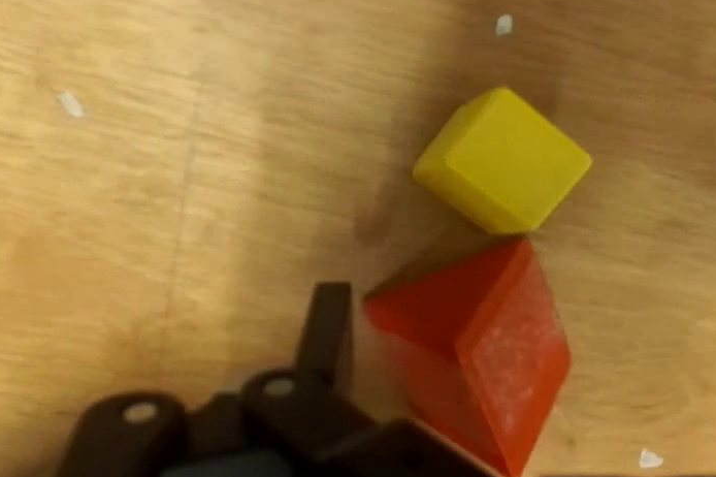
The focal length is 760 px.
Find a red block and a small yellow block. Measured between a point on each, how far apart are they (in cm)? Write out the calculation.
Red block: at (467, 323), depth: about 16.0 cm
Small yellow block: at (499, 165), depth: about 16.2 cm
Gap across the image: about 3.4 cm
Depth gap = 16.2 - 16.0 = 0.2 cm
Straight-line distance = sqrt(gap across the image^2 + depth gap^2) = sqrt(3.4^2 + 0.2^2) = 3.4 cm
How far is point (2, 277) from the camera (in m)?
0.19
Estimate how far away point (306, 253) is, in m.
0.19
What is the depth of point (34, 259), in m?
0.19
